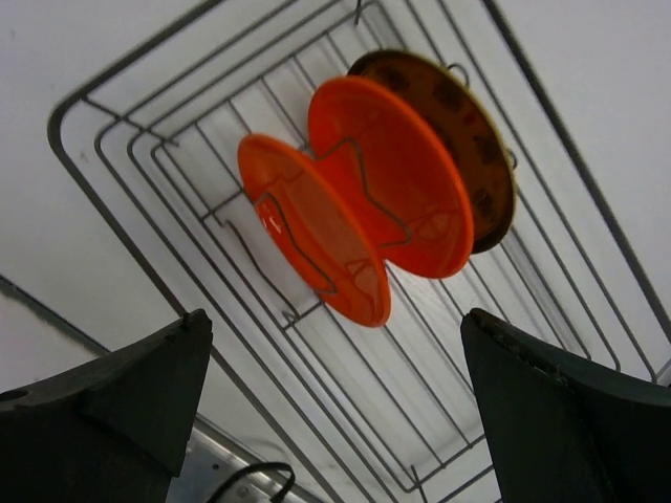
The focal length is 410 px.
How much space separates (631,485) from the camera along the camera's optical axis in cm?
6.5

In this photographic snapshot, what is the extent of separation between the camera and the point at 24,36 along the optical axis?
0.304 meters

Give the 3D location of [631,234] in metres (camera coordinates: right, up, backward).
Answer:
(0.274, 0.019, -0.384)

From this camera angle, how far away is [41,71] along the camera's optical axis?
0.309 metres

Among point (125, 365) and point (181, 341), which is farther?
point (181, 341)

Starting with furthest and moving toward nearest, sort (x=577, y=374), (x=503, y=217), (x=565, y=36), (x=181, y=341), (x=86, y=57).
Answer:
1. (x=565, y=36)
2. (x=86, y=57)
3. (x=503, y=217)
4. (x=181, y=341)
5. (x=577, y=374)

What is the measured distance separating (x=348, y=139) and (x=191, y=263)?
169 mm

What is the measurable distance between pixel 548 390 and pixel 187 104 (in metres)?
0.324

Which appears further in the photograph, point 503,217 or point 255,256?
point 255,256

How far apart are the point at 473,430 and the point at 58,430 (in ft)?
1.280

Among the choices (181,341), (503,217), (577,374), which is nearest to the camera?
(577,374)

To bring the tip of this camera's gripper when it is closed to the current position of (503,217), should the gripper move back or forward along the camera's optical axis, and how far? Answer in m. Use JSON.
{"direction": "forward", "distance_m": 0.096}

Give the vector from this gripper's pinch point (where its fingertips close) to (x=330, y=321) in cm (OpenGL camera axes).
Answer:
(-0.6, -3.5, -20.9)

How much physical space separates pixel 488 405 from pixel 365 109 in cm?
17.6

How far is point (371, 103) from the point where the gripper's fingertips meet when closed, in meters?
0.139

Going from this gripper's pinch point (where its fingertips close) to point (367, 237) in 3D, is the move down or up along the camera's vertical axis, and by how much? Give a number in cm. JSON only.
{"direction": "up", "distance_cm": 3.2}

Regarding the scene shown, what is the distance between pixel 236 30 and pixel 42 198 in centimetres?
20.2

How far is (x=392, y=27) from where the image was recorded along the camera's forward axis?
1.098 ft

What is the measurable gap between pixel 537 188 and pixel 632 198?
97 mm

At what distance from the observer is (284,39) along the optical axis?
0.326 metres

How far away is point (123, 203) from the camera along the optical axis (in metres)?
0.328

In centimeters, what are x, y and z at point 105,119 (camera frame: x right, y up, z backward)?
(-18.3, 10.5, -31.8)

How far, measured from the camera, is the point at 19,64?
306 millimetres

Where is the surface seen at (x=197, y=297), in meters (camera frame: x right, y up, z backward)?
(-0.120, -0.036, -0.344)

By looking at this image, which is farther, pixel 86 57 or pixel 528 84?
pixel 528 84

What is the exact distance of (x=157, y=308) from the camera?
1.122ft

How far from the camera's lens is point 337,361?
0.363 meters
